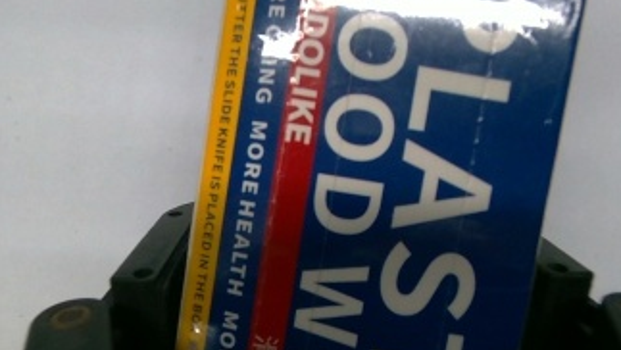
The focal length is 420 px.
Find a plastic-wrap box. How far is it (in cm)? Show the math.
Pixel: (391, 81)
Endpoints: (203, 172), (541, 223)
Size in pixels = √((541 − 203)² + (223 − 172)²) = 342 px
Real size ≈ 4.5 cm
Depth = focal length × real size / size in pixels = 420 × 4.5 / 342 = 5.5 cm
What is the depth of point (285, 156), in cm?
5.4
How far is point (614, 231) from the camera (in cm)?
11.5
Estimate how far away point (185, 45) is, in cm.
11.4
